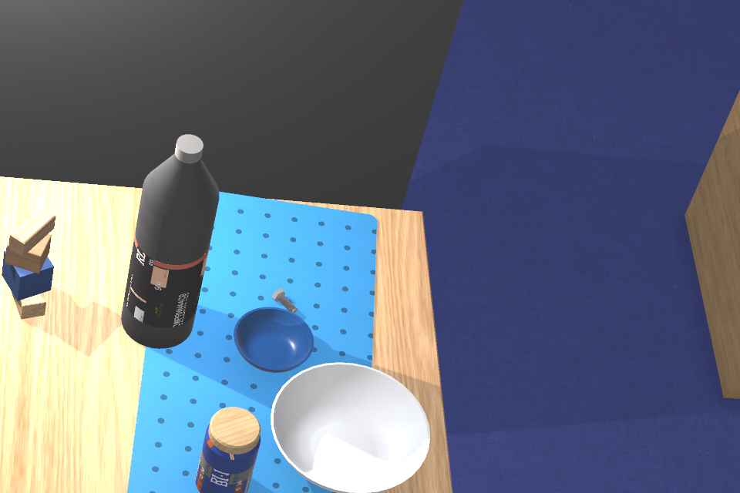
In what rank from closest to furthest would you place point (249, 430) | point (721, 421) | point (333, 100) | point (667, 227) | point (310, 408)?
1. point (249, 430)
2. point (310, 408)
3. point (333, 100)
4. point (721, 421)
5. point (667, 227)

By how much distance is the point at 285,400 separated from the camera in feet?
8.446

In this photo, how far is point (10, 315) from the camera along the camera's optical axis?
2631mm

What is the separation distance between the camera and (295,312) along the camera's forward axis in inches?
106.64

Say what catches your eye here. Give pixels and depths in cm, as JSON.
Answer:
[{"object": "block", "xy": [31, 231], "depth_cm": 255.6}, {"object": "bolt", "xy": [284, 300], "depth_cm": 271.0}]

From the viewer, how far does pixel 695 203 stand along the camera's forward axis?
3926 millimetres

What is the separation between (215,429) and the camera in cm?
243.1

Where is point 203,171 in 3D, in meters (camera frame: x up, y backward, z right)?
(0.084, -2.461, -0.188)

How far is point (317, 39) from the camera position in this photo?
2819 mm

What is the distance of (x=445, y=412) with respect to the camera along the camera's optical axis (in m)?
3.575

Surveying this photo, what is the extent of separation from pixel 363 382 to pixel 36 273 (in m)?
0.409

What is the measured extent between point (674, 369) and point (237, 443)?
4.815 ft

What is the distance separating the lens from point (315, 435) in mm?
2589

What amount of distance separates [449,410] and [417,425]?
0.997m

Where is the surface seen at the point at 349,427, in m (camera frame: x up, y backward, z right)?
(-0.216, -2.606, -0.024)

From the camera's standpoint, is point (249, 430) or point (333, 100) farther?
point (333, 100)

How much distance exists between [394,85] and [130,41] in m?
0.353

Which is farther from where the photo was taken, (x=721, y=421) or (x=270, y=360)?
(x=721, y=421)
